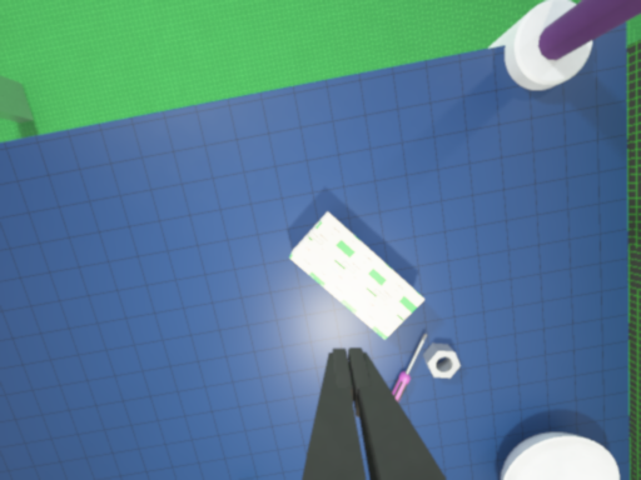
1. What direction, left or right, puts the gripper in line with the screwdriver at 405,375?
right
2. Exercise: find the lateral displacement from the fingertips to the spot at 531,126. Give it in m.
right by 0.259 m
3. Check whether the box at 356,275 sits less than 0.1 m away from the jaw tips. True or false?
false
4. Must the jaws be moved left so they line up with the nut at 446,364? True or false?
false
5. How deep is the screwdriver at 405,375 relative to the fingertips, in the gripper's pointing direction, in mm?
254 mm
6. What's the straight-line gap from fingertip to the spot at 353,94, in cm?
32.7 cm
